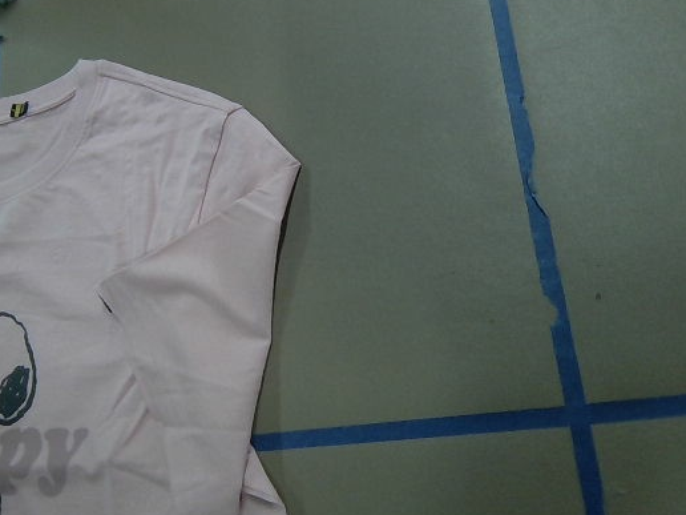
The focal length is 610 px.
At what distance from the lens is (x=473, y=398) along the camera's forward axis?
1.084 feet

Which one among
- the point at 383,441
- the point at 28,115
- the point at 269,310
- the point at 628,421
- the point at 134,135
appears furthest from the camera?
the point at 28,115

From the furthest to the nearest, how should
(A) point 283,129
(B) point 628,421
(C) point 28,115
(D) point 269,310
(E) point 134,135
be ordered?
1. (C) point 28,115
2. (E) point 134,135
3. (A) point 283,129
4. (D) point 269,310
5. (B) point 628,421

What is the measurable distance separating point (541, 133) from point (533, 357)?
125mm

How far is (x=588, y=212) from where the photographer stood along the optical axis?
0.334 meters

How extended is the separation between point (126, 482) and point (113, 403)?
0.049 metres

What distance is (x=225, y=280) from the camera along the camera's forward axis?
1.260ft

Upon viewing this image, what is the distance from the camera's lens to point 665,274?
31.6 cm

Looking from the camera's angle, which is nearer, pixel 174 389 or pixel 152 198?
pixel 174 389

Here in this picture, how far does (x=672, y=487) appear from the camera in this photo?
0.295m

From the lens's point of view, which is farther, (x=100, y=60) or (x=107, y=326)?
(x=100, y=60)

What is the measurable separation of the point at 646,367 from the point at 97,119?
0.395m

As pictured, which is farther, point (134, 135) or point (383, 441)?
point (134, 135)

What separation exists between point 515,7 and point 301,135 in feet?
0.498

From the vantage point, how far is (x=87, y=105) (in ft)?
1.500

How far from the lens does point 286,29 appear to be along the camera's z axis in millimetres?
421

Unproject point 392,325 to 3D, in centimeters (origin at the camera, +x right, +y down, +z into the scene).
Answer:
(2.8, 3.9, 35.2)

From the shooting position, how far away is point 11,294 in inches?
17.28

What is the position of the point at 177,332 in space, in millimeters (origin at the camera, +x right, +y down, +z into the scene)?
(-104, 47, 385)

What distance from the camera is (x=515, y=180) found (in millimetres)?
350

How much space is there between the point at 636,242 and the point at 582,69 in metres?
0.104

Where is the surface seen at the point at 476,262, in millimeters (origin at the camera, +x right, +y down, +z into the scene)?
(74, 3, 346)

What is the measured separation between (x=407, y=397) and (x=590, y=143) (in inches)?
6.77
